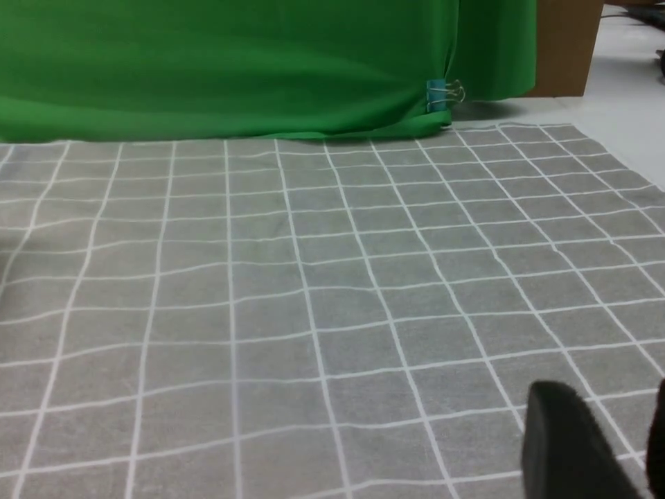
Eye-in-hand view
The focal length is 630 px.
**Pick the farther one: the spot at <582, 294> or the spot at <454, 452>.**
The spot at <582, 294>.

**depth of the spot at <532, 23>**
60.8 centimeters.

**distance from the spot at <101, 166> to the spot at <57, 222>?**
9.3 centimeters.

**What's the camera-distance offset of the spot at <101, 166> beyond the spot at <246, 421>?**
24.4 centimeters.

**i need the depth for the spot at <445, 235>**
45.2 centimeters.

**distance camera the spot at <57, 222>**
47.0 centimeters.

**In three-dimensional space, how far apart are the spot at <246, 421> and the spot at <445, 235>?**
21.2 centimeters.

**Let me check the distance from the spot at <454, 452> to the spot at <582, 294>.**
15.9 centimeters.

